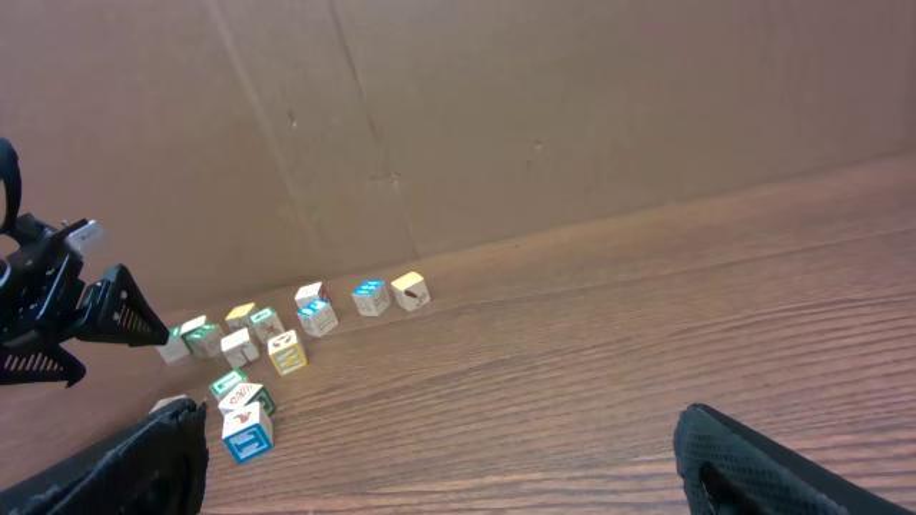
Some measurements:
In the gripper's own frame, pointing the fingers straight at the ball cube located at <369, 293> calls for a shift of 3.8 inches to the left and 7.4 inches down.
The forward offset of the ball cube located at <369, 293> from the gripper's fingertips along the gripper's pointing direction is 15.3 inches.
